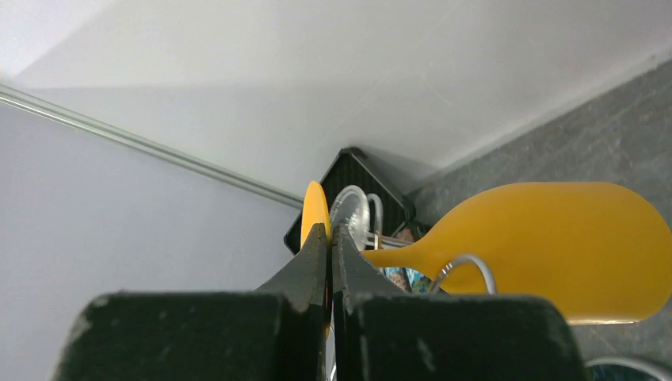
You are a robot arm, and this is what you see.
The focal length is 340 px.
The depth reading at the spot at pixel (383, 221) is 0.737 m.
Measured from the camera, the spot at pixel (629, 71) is 0.447 m away.
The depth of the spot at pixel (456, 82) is 0.545 m.
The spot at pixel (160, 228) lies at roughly 0.836 m from the camera.
